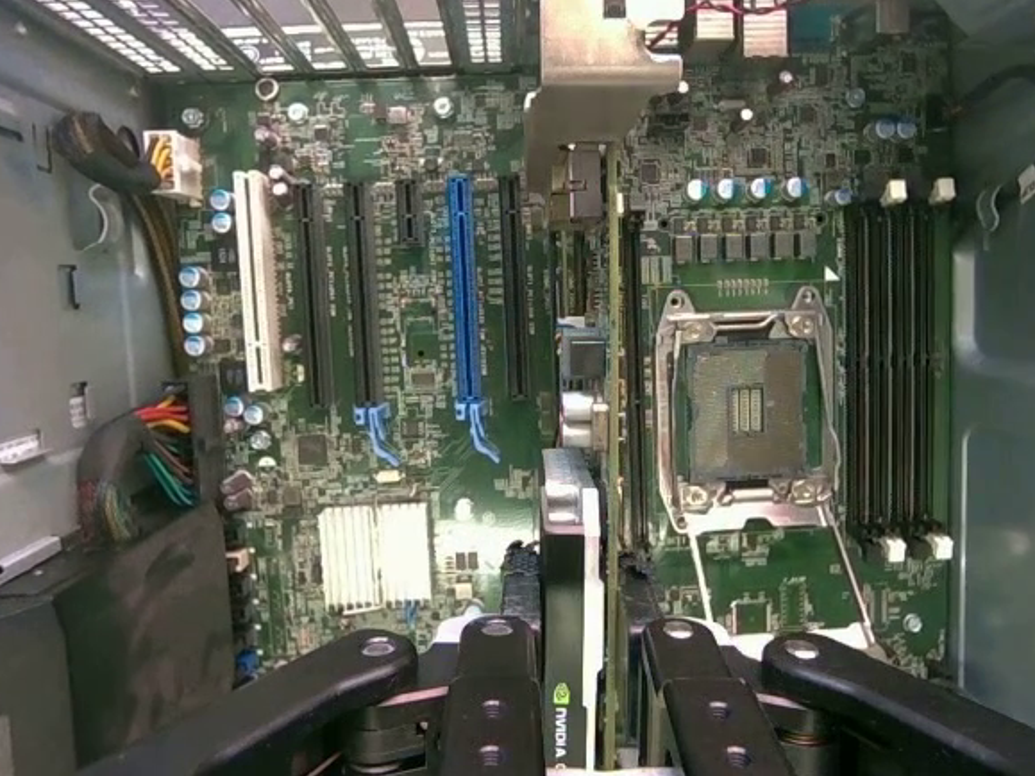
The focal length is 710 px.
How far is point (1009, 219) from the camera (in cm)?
26.6
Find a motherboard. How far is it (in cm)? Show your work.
Position in the image: (408, 376)
Edge pixels: (186, 344), (948, 344)
Size in pixels = 948 - 186 = 762 px
True size ≈ 31.5 cm
Depth = focal length × true size / size in pixels = 710 × 31.5 / 762 = 29.4 cm
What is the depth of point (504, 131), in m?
0.285
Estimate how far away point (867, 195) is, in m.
0.285
